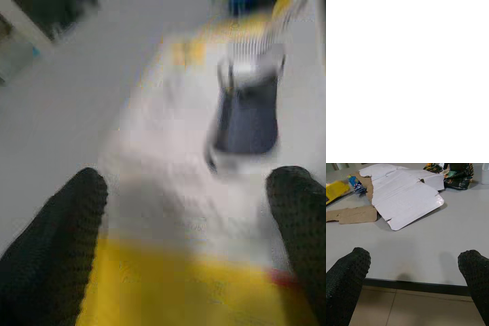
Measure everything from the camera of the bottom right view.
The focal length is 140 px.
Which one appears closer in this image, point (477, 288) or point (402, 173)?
point (477, 288)

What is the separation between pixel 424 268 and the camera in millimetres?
138

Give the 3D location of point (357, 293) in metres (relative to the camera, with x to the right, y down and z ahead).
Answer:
(-0.029, 0.028, 0.077)

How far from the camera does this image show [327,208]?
1.036ft

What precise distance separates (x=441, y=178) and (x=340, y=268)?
0.242 metres

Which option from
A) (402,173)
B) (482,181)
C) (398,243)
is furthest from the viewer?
(402,173)

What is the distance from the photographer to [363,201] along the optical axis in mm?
300

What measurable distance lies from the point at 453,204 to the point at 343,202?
0.836ft

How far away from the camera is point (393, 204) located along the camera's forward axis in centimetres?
21.4

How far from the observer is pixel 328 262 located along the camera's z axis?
0.571 ft

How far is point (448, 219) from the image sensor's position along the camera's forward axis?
0.186 metres

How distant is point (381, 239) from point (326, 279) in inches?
4.98

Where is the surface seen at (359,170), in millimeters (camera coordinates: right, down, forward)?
(-114, -175, 319)

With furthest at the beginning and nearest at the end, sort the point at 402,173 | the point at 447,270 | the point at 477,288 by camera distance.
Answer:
1. the point at 402,173
2. the point at 447,270
3. the point at 477,288

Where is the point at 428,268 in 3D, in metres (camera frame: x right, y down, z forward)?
(0.021, 0.024, 0.136)

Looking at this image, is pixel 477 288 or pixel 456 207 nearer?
pixel 477 288

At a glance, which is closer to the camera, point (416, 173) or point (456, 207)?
point (456, 207)

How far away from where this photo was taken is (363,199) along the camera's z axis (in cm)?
31.0

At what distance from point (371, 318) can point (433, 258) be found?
2.694ft

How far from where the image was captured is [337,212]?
0.271 metres

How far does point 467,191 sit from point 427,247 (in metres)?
0.144

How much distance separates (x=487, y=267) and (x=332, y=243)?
0.673ft

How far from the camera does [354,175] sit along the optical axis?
0.316m
